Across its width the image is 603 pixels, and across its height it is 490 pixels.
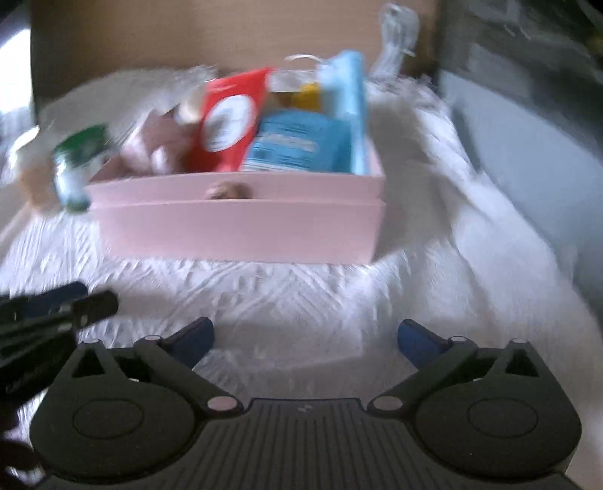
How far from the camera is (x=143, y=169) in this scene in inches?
7.13

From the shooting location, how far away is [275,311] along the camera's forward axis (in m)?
0.165

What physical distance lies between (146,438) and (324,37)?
0.428 metres

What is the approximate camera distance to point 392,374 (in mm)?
135

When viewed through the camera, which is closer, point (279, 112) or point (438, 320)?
point (438, 320)

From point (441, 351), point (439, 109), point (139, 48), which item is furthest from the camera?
point (139, 48)

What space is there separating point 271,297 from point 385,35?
357 mm

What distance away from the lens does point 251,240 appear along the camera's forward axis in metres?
0.175

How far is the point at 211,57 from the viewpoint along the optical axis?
31.6cm

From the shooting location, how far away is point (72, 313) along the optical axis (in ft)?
0.358

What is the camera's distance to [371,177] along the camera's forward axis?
0.148 meters

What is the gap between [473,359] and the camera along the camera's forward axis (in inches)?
2.84

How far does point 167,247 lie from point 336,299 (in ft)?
0.391

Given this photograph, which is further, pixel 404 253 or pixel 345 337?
pixel 404 253

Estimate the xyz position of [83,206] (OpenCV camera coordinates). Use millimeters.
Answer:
(-209, -46, 202)

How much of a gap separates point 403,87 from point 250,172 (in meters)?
0.290

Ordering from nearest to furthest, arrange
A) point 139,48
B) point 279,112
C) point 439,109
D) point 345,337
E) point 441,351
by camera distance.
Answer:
point 441,351, point 345,337, point 279,112, point 439,109, point 139,48

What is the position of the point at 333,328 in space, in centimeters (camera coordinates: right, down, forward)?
(1.6, 4.2, 15.7)

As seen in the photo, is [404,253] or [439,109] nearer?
[404,253]

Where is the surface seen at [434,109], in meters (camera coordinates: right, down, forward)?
(0.125, -0.141, 0.226)

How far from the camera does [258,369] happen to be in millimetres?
139

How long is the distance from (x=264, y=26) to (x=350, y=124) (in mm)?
249

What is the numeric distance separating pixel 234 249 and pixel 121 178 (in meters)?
0.115
